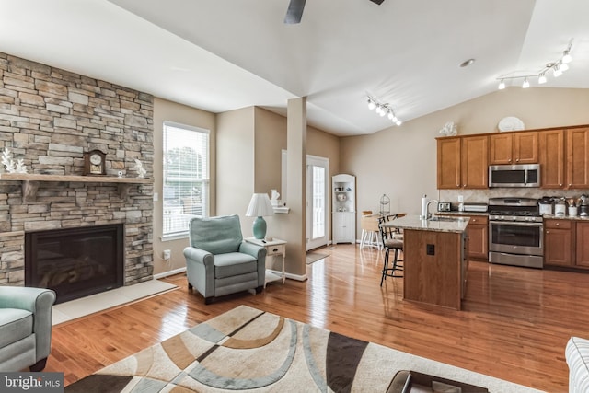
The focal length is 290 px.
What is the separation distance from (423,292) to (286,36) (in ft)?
10.7

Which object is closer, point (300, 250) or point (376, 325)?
point (376, 325)

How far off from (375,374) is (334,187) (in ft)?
18.0

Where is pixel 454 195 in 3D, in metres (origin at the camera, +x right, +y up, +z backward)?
(3.39, 0.02, -6.20)

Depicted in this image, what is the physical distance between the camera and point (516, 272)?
4.83 m

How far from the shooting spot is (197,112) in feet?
16.4

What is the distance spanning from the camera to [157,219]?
14.6ft

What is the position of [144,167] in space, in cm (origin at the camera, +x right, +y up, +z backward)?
(-218, 43, -427)

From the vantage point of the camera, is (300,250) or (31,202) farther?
(300,250)

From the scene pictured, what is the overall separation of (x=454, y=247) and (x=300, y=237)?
201 cm

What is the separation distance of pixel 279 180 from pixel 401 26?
3.06 m

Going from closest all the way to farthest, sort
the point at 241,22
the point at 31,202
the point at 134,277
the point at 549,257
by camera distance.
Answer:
the point at 241,22
the point at 31,202
the point at 134,277
the point at 549,257

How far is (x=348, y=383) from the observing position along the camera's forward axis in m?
2.05

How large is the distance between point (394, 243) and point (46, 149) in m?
4.42

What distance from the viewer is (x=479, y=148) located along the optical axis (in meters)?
5.64

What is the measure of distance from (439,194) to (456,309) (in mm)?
3567

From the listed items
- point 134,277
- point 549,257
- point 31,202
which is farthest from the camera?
point 549,257

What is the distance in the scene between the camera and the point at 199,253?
3.53 metres

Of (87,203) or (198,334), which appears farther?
(87,203)

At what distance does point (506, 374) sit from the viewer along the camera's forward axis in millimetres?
2160

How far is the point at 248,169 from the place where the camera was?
4906mm

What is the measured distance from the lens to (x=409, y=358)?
233 centimetres

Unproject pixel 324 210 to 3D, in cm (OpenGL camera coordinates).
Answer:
(72, -33, -706)
